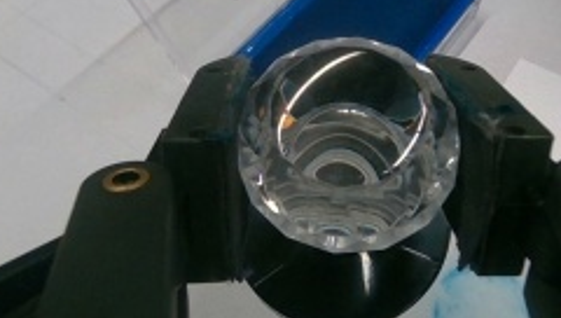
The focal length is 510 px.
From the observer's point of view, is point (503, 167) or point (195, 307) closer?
point (503, 167)

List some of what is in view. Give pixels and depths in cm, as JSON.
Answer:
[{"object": "faceted crystal-handled stamp", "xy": [347, 150], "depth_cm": 9.2}]

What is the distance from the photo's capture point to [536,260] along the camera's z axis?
0.262 feet

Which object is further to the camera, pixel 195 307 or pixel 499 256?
pixel 195 307

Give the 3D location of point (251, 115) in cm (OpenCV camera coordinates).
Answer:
(-0.5, -0.8, 9.3)

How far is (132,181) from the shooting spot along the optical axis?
8.0 cm

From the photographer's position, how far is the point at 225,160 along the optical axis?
0.081 m

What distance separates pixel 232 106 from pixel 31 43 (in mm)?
265

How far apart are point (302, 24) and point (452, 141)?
193 mm

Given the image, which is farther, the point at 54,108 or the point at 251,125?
the point at 54,108

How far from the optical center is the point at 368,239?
0.291 ft

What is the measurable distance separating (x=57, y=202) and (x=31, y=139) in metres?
0.044

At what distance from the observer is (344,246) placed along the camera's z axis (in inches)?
3.49

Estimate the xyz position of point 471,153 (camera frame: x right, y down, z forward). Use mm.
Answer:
(33, -1, 86)

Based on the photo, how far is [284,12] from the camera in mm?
273

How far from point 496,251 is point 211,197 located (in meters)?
0.049

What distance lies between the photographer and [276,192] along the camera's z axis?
0.295 ft

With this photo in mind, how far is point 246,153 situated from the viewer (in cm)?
9.1
